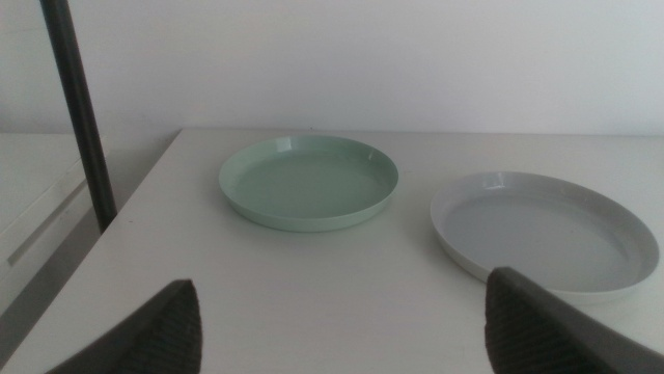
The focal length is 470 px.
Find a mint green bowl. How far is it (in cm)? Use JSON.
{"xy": [307, 183], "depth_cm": 52.7}
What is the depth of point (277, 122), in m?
0.664
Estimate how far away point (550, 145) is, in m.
0.629
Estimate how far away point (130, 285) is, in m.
0.380
